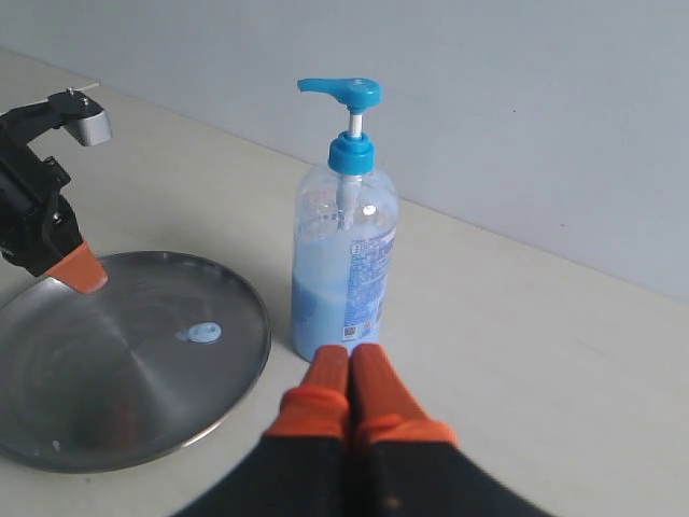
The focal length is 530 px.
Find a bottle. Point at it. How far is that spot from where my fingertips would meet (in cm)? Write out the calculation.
Where the fingertips would meet: pixel (349, 386), depth ≈ 12.0 cm
Bottle: pixel (348, 204), depth ≈ 41.0 cm
Forward = object depth - fingertip depth = 41.0 - 12.0 = 29.0 cm
Right of the fingertips ≈ 0.3 cm
Down from the fingertips ≈ -5.9 cm
Straight-line distance = sqrt(forward^2 + right^2 + down^2) = sqrt(29.0^2 + 0.3^2 + (-5.9)^2) = 29.6 cm
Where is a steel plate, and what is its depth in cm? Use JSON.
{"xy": [106, 388], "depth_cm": 46.4}
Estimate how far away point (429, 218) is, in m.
0.716
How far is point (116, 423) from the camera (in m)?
0.438
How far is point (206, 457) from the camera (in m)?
0.422
